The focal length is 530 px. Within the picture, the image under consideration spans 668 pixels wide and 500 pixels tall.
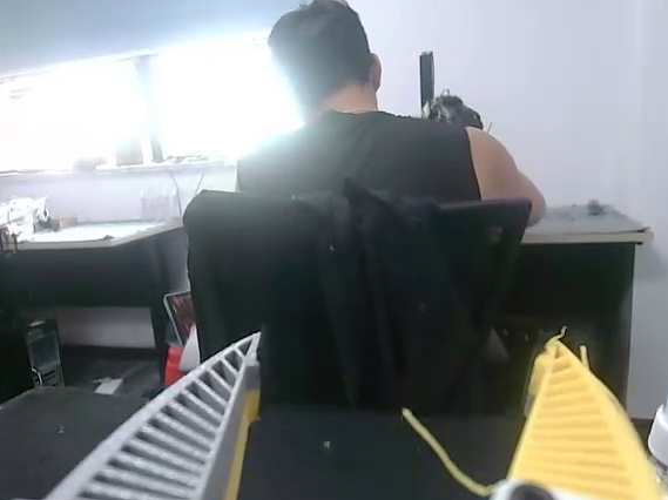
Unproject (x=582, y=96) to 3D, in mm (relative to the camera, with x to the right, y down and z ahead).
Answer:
(694, -428, 1503)

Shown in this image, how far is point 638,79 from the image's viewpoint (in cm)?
143.6

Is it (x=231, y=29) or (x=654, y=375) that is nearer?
(x=654, y=375)

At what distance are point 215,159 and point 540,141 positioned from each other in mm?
1248

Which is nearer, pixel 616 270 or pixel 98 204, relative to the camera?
pixel 616 270

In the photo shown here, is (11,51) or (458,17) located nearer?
(458,17)

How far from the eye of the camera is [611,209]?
150.2 centimetres

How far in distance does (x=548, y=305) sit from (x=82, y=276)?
1633mm

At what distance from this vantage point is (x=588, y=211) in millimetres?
1510

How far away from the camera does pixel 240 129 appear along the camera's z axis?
214.3 centimetres

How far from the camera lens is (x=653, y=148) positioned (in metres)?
1.40

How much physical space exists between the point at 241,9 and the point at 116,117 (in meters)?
0.72

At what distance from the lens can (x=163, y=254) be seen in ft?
6.82

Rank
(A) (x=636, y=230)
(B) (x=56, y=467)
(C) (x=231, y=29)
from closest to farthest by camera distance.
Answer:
1. (B) (x=56, y=467)
2. (A) (x=636, y=230)
3. (C) (x=231, y=29)

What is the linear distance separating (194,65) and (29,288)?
109.8 cm

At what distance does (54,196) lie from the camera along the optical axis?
2361mm

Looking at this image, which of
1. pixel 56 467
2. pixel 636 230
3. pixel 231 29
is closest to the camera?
pixel 56 467

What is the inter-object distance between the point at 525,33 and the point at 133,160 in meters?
1.61

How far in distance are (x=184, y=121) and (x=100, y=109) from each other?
40.0cm

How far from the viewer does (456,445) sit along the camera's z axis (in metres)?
0.50

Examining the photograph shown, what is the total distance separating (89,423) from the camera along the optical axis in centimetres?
53.8

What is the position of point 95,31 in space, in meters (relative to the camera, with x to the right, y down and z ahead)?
(-0.993, -0.912, 2.201)

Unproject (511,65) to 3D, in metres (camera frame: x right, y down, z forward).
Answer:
(0.515, -0.537, 1.558)
